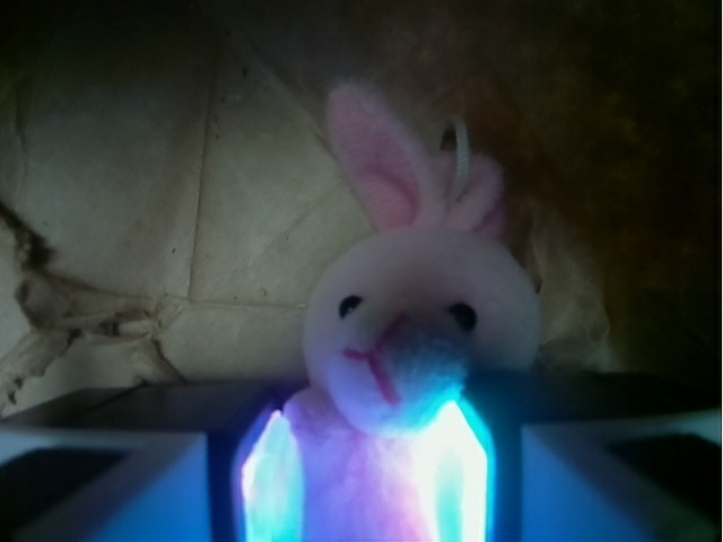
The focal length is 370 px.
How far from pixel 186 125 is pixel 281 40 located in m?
0.02

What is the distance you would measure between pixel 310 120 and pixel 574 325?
0.07 metres

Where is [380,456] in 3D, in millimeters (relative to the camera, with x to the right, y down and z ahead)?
(6, 30, 61)

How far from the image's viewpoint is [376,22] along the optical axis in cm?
6.7

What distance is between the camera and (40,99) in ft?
0.20

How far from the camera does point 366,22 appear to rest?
0.220 ft

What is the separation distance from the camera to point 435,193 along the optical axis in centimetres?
6.6

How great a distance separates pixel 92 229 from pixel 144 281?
1.3cm

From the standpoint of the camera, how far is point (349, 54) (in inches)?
2.70

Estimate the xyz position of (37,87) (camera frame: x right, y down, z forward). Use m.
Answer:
(-0.055, -0.034, 0.060)

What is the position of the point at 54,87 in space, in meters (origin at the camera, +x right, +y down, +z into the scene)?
(-0.052, -0.034, 0.061)

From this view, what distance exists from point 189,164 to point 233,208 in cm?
1.1

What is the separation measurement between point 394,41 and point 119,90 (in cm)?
5.1

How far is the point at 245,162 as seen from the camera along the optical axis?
0.07 metres

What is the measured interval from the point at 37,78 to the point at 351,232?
6.3cm

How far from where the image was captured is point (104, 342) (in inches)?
2.44

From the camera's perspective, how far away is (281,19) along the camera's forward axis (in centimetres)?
6.8

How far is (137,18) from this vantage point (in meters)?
0.07
